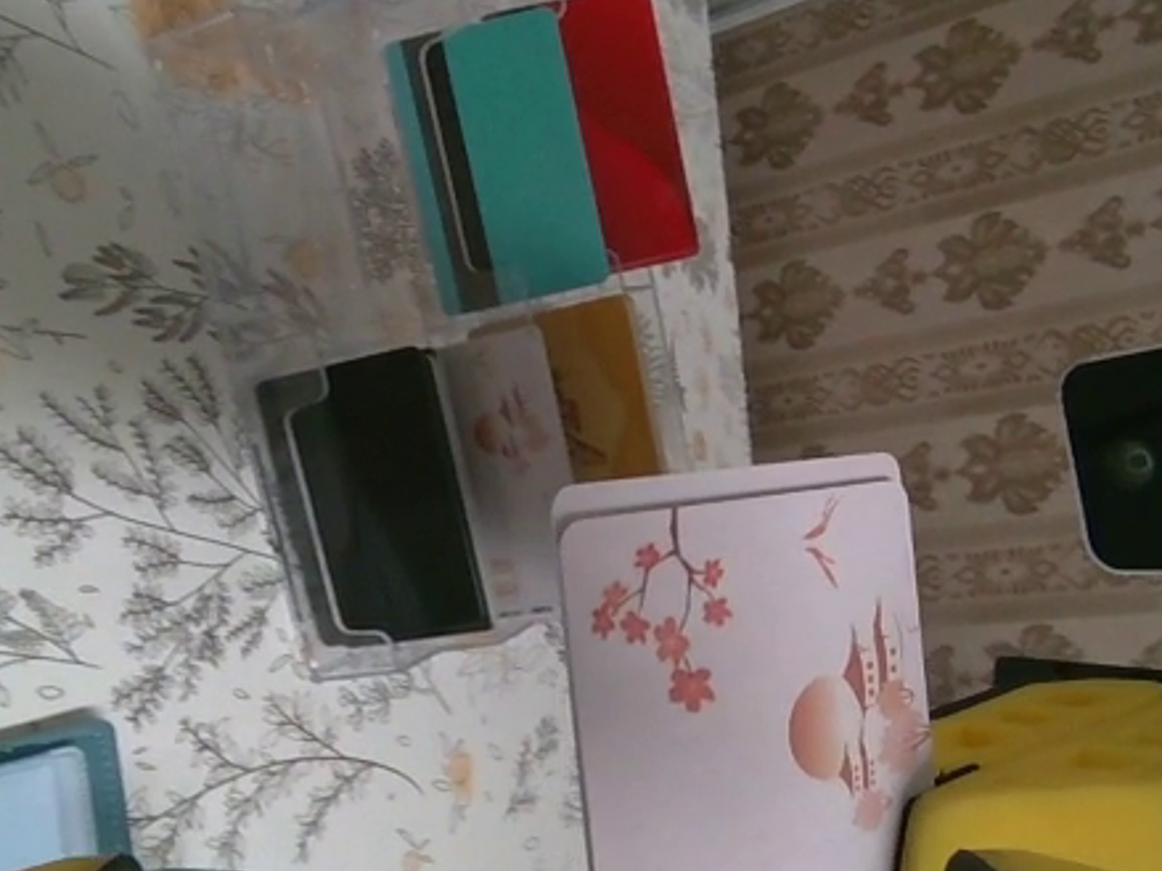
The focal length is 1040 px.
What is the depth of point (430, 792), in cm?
37.0
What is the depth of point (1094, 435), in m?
0.194
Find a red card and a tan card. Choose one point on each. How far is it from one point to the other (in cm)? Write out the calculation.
Red card: at (628, 123), depth ≈ 32.8 cm
Tan card: at (599, 385), depth ≈ 32.5 cm
Offset in the image plane ≈ 8.5 cm
Depth offset = 32.8 - 32.5 = 0.3 cm
Total distance = sqrt(offset in the image plane^2 + depth offset^2) = sqrt(8.5^2 + 0.3^2) = 8.5 cm
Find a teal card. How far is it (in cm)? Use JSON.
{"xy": [528, 152], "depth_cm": 32.0}
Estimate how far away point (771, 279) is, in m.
0.782
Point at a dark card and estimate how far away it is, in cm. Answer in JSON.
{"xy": [406, 499], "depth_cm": 30.8}
